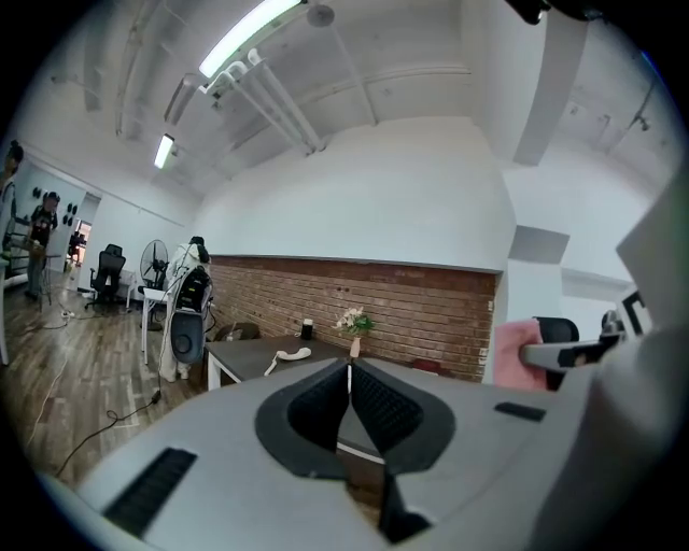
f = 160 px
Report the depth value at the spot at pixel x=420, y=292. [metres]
1.067
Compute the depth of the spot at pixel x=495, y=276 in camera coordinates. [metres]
0.869
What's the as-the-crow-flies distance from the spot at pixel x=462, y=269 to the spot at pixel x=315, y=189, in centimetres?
145.1
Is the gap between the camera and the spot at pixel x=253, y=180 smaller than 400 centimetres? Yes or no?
yes
